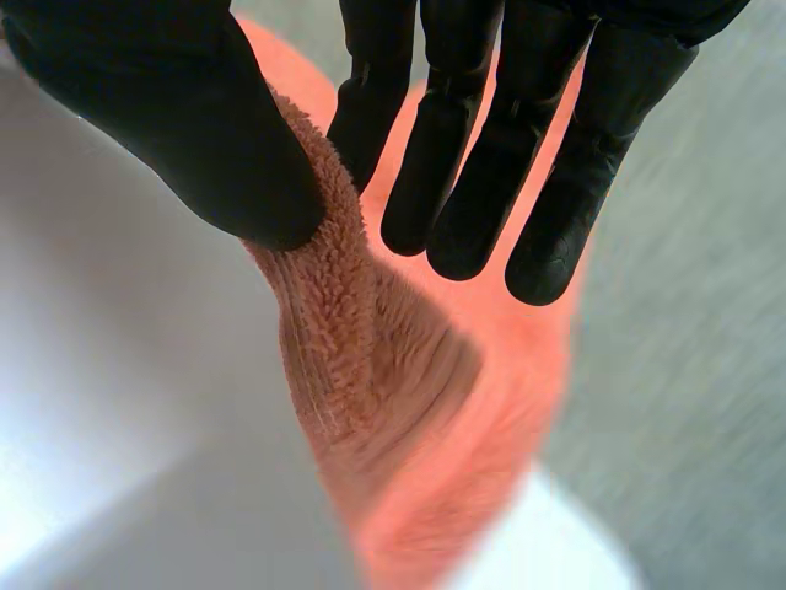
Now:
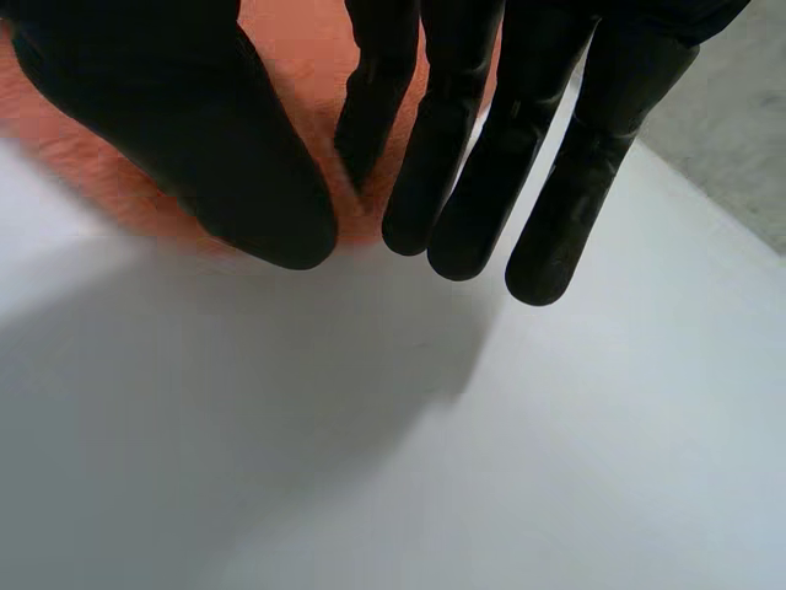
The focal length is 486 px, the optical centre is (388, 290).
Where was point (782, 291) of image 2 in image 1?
[561, 550]
